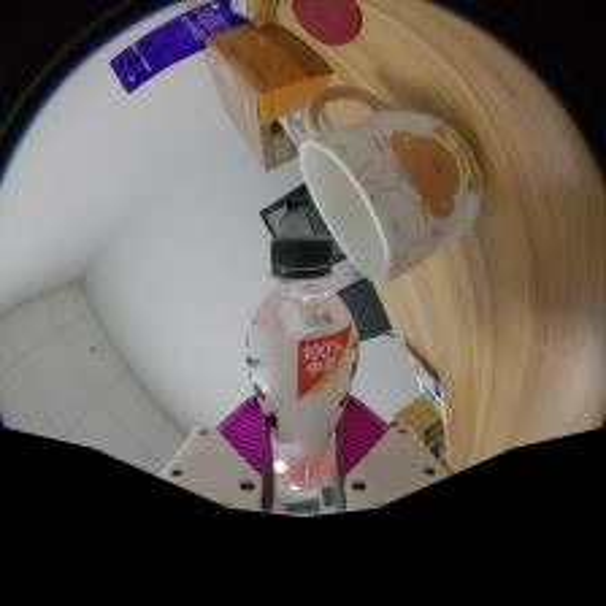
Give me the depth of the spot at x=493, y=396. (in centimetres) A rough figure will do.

18

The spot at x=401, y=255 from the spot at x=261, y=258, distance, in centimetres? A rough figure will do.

145

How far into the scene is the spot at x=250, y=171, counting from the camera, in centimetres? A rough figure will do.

132

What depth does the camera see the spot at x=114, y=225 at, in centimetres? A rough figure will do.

121

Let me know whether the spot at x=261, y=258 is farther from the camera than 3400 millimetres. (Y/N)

N.

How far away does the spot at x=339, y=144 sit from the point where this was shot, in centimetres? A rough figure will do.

8

